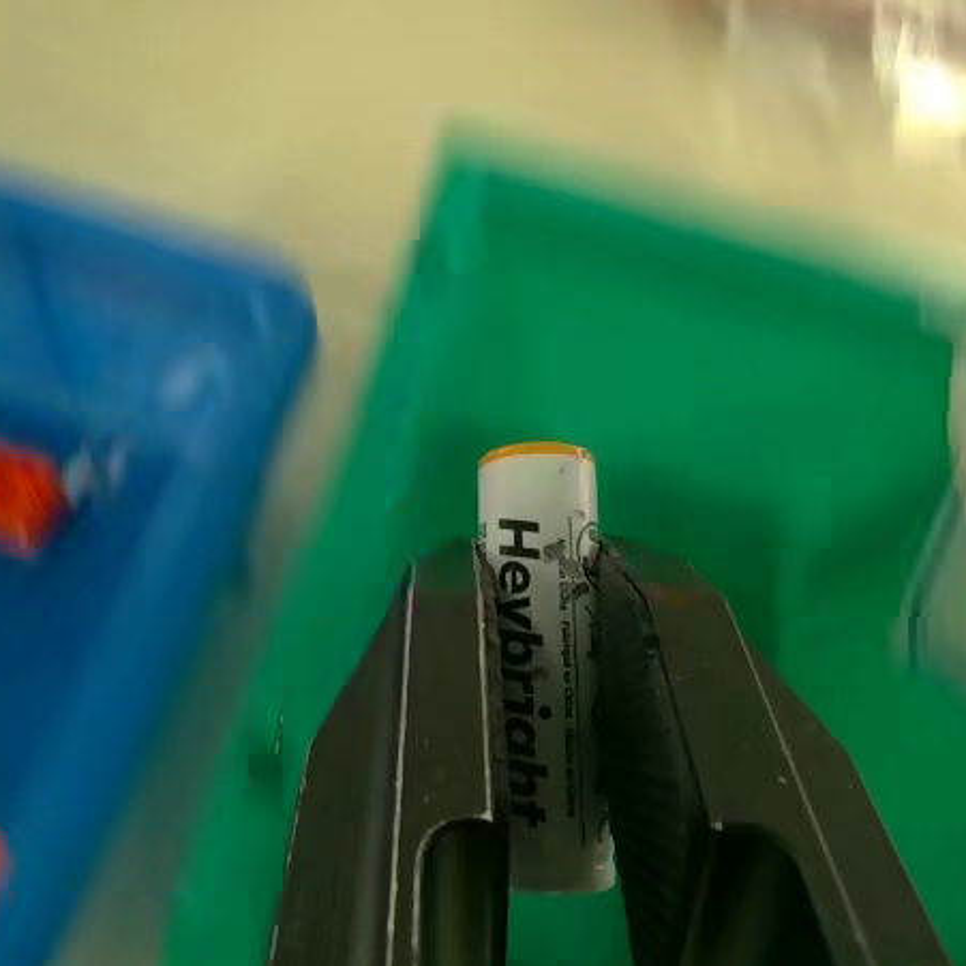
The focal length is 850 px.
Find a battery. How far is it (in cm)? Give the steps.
Position in the image: (536, 487)
Opposite edges: (534, 442), (555, 891)
Size in pixels = sqrt((555 - 534)**2 + (891 - 442)**2) = 449 px
True size ~ 4.7 cm
Distance from the camera = focal length * true size / size in pixels = 850 * 4.7 / 449 = 8.9 cm
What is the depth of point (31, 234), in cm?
14.7
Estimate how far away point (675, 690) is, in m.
0.06
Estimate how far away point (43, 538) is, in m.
0.18
